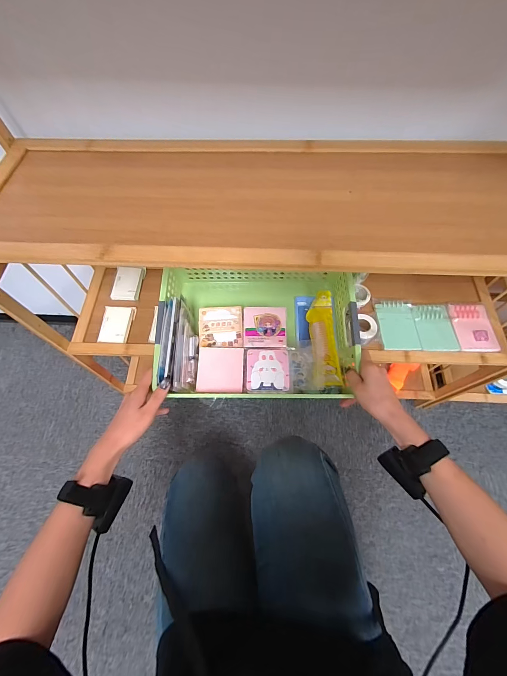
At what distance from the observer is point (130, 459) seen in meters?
0.870

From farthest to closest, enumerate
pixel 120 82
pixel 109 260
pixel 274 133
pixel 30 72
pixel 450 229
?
pixel 274 133
pixel 120 82
pixel 30 72
pixel 450 229
pixel 109 260

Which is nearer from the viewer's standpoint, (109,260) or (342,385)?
(109,260)

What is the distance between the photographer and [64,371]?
3.237 feet

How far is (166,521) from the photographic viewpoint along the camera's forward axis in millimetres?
573

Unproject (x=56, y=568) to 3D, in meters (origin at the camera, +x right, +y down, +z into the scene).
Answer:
(-0.220, 0.258, 0.333)

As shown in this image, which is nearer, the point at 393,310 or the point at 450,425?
the point at 393,310

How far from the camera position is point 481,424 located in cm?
93.6

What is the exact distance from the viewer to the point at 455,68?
450 millimetres

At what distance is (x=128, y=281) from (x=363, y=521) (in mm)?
859

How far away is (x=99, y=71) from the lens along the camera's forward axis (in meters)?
0.443

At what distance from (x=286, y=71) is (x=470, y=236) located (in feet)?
1.437

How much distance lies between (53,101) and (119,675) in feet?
3.748

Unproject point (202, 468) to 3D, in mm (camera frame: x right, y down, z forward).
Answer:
(-109, 280, 641)

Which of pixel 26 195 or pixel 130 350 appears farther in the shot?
pixel 130 350

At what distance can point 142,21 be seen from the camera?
1.396 ft

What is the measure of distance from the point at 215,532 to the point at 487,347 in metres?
0.632

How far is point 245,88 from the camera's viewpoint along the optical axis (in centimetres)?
53.9

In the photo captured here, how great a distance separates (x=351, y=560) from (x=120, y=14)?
84.1 centimetres

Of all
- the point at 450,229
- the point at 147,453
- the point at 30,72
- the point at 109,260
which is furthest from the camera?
the point at 147,453

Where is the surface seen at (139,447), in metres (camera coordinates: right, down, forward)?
(-0.338, 0.326, 0.885)

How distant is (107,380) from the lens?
29.37 inches

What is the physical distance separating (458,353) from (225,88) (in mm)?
663
